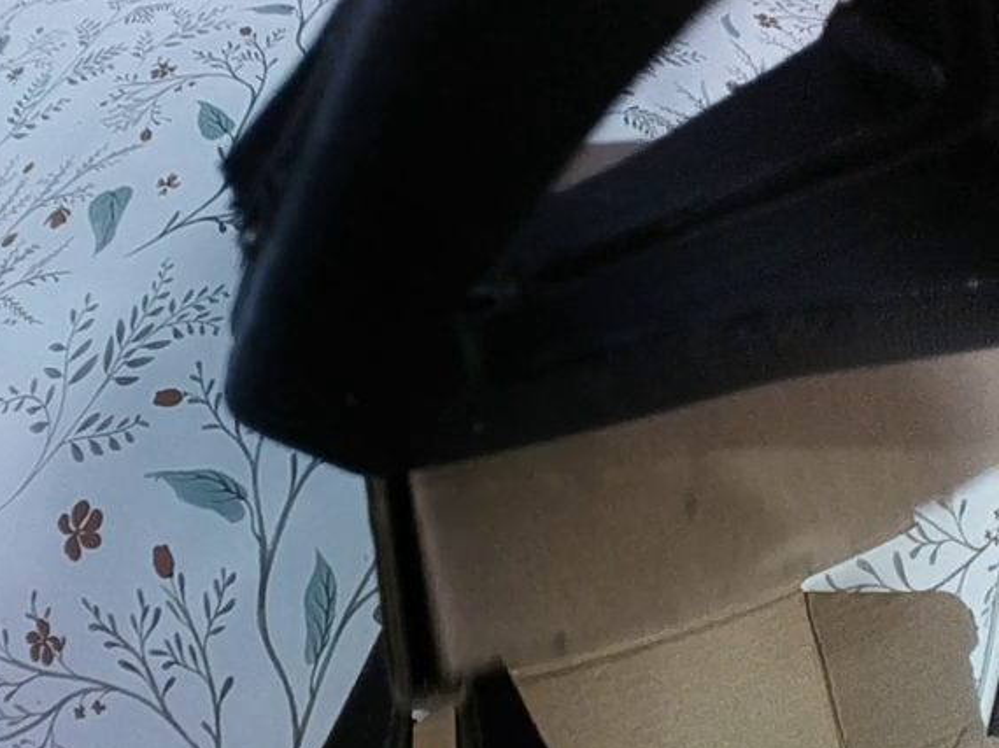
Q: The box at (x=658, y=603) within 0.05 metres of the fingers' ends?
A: No.
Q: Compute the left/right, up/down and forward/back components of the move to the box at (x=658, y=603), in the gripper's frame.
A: Right 0.058 metres, down 0.032 metres, forward 0.034 metres.
